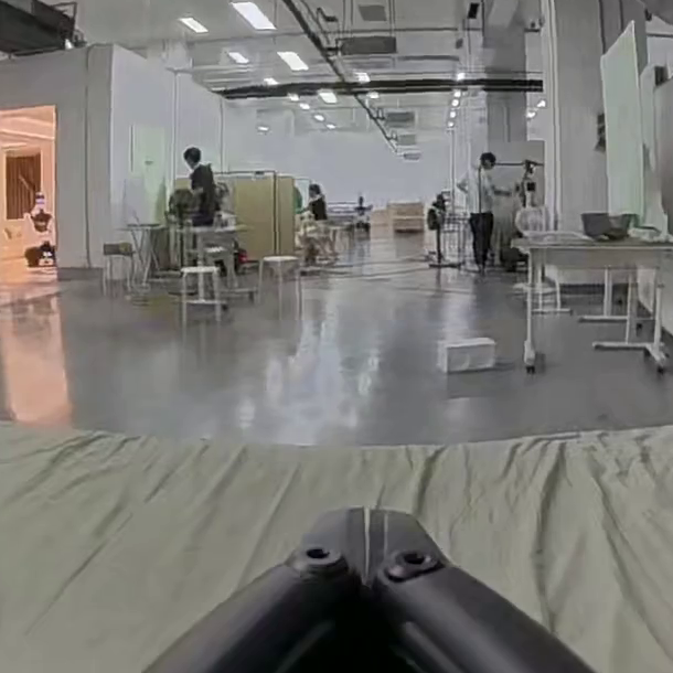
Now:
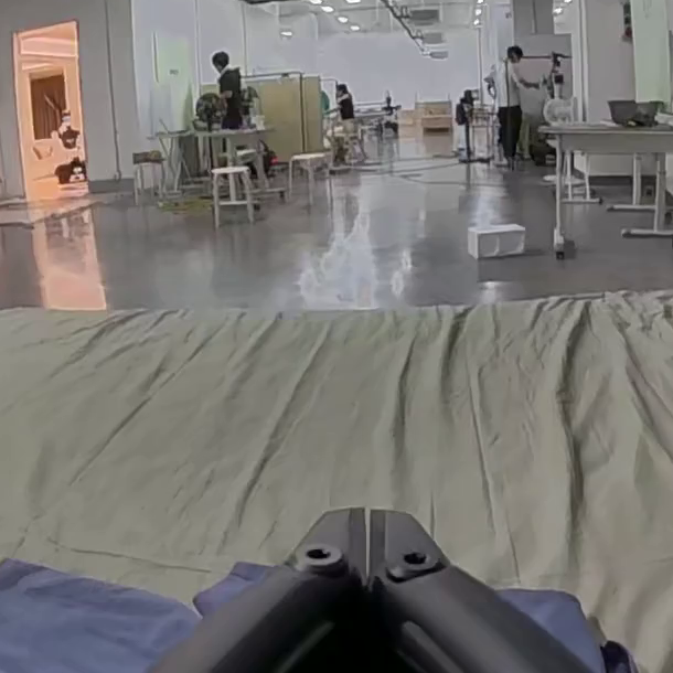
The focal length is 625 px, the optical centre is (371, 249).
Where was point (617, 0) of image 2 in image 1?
[591, 110]
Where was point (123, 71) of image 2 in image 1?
[98, 158]
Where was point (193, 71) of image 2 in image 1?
[168, 163]
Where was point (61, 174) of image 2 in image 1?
[30, 257]
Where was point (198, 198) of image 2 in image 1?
[166, 293]
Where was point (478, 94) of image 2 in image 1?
[450, 199]
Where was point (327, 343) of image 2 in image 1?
[292, 487]
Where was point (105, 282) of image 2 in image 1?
[68, 375]
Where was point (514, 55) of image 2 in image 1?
[487, 162]
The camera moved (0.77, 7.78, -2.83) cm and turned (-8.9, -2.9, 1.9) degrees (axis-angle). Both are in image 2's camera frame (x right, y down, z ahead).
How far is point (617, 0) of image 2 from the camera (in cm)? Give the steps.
Match in image 1: (591, 110)
Lens distortion: too large to triangulate
Depth ≈ 555.1 cm
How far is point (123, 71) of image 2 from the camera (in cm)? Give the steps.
Match in image 1: (98, 158)
Lens distortion: too large to triangulate
Depth ≈ 701.8 cm
